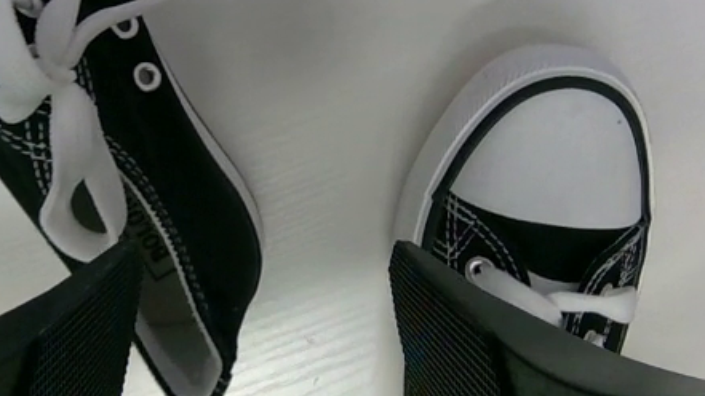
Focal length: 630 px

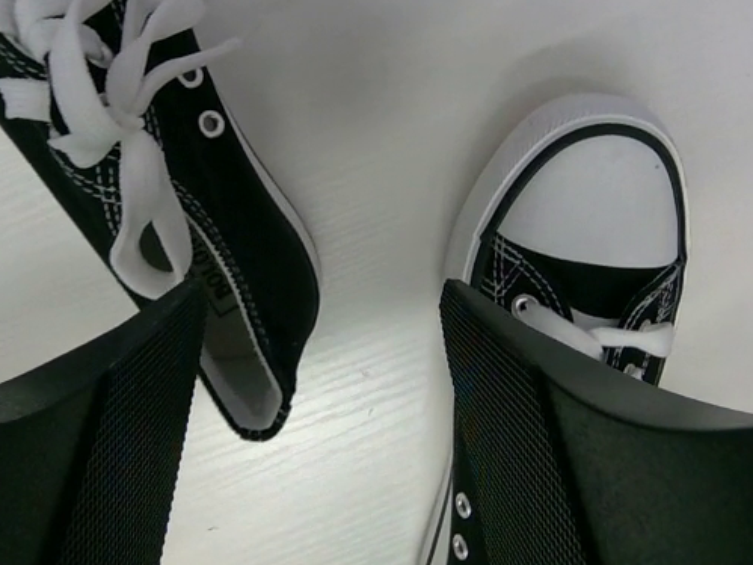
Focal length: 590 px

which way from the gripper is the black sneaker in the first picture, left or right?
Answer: right
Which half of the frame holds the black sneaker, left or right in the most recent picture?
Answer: right
